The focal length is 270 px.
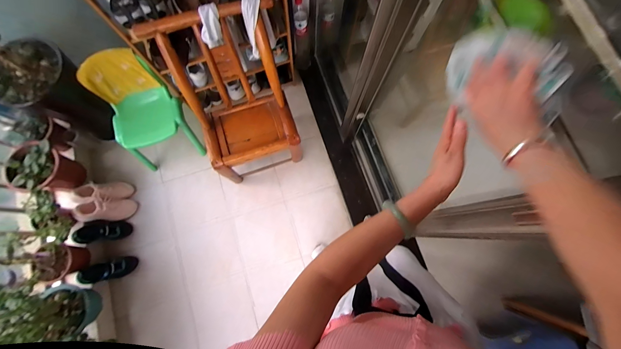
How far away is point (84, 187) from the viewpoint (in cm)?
125.3

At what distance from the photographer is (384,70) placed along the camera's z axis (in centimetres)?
82.1

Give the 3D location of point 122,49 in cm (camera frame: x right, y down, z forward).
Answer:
(-75.6, -50.2, 108.0)

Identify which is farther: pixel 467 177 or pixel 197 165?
pixel 197 165

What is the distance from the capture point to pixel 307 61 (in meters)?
1.554

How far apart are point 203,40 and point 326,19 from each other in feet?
2.104

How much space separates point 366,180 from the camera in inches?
53.74

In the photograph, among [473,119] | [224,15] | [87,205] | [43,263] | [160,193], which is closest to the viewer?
[473,119]

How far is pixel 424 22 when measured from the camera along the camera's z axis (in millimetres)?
1364

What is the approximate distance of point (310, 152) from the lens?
148.8 cm

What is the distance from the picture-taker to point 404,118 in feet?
4.696

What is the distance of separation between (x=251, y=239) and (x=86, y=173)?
2.839 ft

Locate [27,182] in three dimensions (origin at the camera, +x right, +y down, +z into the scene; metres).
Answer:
(-1.176, 0.032, 1.112)

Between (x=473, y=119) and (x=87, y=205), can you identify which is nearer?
(x=473, y=119)

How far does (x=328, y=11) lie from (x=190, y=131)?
2.920ft

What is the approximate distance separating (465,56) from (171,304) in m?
1.521

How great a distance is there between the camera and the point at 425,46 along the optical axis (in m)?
1.262

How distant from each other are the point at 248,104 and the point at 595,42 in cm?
105.9

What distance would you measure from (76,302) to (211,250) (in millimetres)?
544

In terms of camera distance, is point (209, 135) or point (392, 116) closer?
point (209, 135)

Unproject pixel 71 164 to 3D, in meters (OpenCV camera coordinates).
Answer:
(-1.059, -0.044, 1.189)

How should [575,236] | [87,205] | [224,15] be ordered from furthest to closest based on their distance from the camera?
[87,205]
[224,15]
[575,236]

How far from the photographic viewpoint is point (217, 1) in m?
0.953
